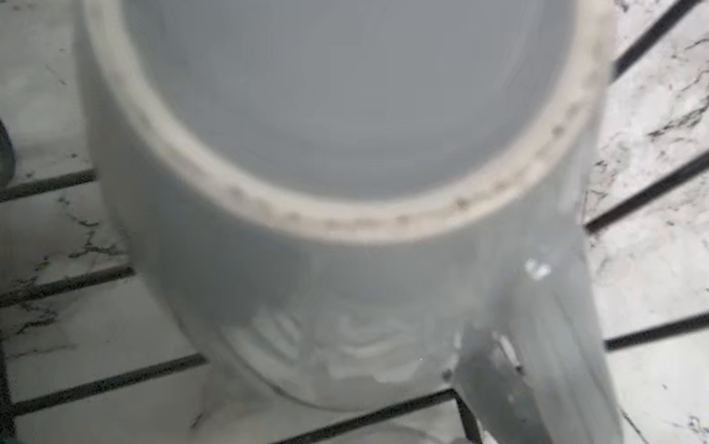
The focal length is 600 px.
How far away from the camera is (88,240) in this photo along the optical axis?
183 mm

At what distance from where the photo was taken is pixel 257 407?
0.170 m

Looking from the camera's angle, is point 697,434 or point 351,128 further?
point 697,434

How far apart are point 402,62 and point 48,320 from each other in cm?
15.3

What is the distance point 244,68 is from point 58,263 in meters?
0.145

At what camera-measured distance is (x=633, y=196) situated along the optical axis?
0.191m

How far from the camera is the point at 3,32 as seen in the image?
0.200m

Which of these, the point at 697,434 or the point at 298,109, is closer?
the point at 298,109

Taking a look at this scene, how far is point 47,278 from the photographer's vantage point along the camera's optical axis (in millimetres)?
180

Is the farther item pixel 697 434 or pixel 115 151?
pixel 697 434

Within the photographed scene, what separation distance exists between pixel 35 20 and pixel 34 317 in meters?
0.088

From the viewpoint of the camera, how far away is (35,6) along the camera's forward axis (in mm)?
203

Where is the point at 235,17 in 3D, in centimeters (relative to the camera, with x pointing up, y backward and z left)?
(1.8, -6.0, 1.1)

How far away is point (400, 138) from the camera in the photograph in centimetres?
5.9

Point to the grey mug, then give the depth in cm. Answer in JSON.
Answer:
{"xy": [335, 23], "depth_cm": 6.1}

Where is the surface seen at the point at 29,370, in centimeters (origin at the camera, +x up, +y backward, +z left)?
(-4.0, -17.3, 8.9)

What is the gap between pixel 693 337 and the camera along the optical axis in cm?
17.9
